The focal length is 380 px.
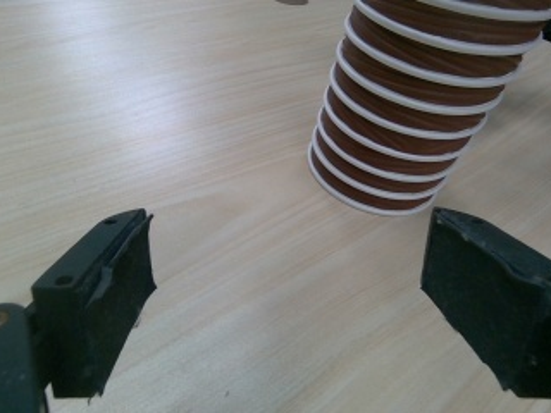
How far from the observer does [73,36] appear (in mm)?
325

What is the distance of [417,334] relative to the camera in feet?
0.590

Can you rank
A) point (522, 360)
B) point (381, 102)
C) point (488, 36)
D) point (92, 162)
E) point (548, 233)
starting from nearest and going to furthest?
point (522, 360), point (488, 36), point (381, 102), point (92, 162), point (548, 233)

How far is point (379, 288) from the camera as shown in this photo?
0.194 metres

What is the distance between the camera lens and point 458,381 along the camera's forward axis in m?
0.168

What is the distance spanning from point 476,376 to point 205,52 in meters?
0.317

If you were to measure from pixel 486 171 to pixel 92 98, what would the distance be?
29.3 centimetres

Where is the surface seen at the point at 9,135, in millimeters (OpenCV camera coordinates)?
(-170, -46, 226)

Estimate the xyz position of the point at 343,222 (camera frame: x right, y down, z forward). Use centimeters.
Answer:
(3.9, 1.0, 22.1)

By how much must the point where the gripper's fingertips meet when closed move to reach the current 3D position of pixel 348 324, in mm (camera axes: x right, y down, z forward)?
(32, 48, 64)

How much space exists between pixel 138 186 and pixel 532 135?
0.322 m

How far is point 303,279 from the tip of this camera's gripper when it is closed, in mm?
83

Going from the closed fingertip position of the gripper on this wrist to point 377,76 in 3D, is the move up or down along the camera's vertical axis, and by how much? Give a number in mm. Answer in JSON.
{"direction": "up", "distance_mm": 70}

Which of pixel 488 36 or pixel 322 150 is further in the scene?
pixel 322 150

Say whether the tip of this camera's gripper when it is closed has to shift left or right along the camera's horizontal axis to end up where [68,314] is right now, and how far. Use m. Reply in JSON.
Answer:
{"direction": "left", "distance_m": 0.038}

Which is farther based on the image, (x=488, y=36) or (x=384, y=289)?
(x=384, y=289)

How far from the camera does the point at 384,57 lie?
17.2cm

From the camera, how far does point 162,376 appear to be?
0.147 metres

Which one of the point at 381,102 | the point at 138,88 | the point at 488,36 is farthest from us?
the point at 138,88

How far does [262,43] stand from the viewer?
1.220ft

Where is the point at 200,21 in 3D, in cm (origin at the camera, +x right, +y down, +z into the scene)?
(-8.0, -19.6, 39.0)

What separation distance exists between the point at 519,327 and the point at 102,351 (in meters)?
0.078

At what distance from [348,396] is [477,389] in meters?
0.059

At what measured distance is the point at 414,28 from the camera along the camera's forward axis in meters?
0.160

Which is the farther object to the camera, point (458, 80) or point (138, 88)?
point (138, 88)

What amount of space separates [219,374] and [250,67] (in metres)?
0.266

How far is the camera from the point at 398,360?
170 mm
